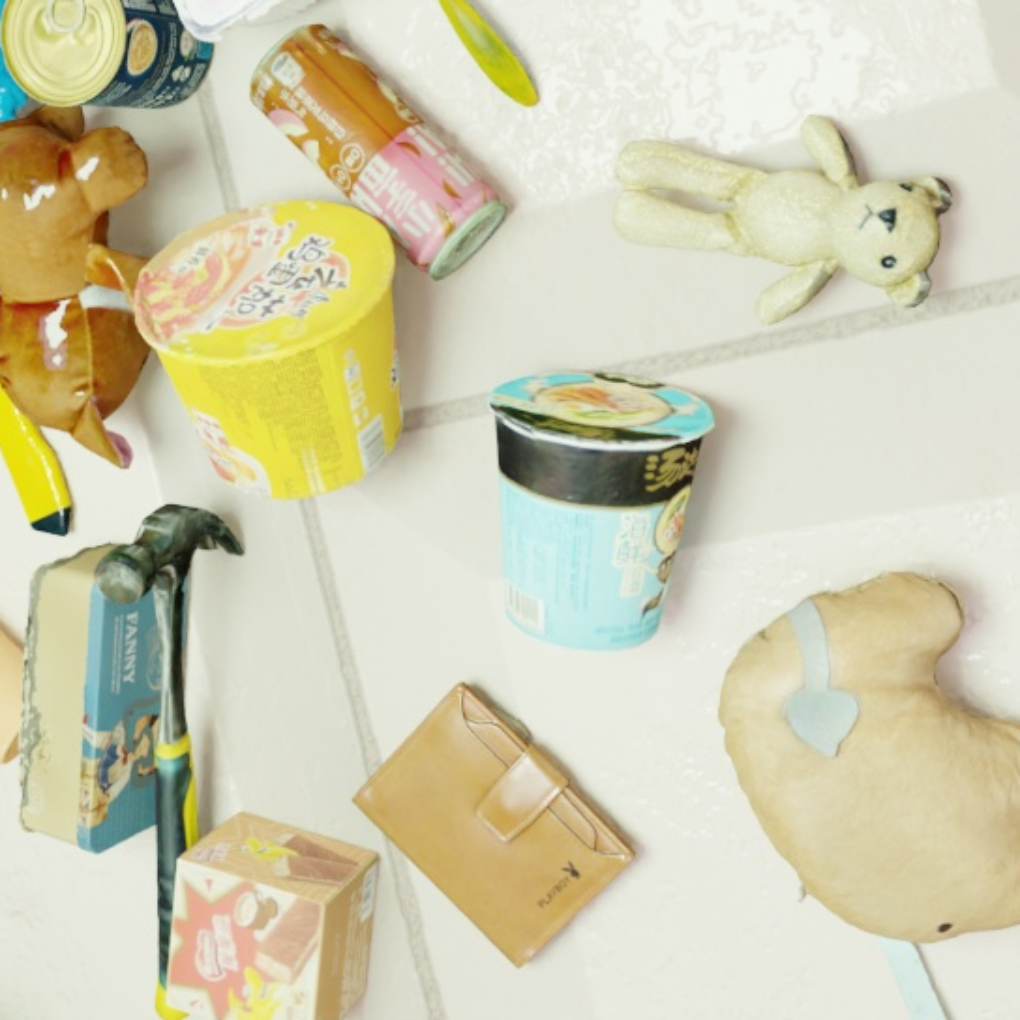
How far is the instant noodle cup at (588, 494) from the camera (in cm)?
86.9
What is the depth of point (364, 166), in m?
0.885
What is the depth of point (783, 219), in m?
0.792
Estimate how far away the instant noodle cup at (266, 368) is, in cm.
90.2
